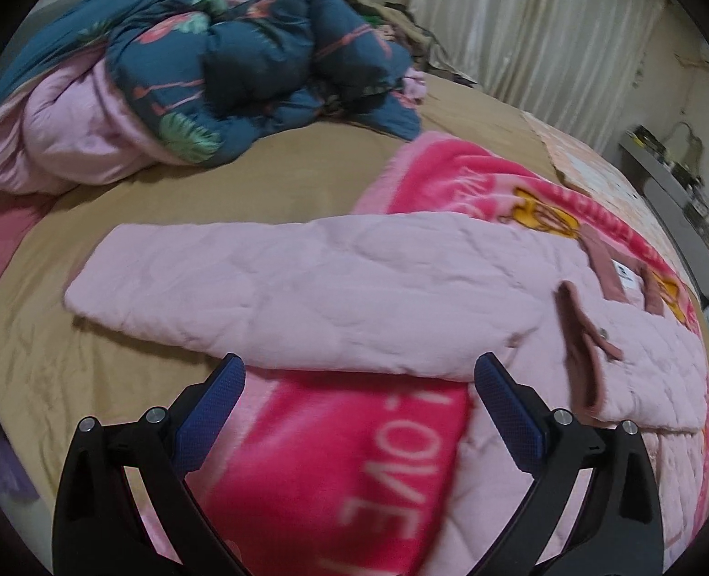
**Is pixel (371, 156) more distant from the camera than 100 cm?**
no

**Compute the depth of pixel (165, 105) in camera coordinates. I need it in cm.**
26.7 cm

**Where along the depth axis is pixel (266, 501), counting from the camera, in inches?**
5.4 in

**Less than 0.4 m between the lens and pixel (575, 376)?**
yes

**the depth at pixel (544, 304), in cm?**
23.8 cm

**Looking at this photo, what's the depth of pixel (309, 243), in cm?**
25.4 cm

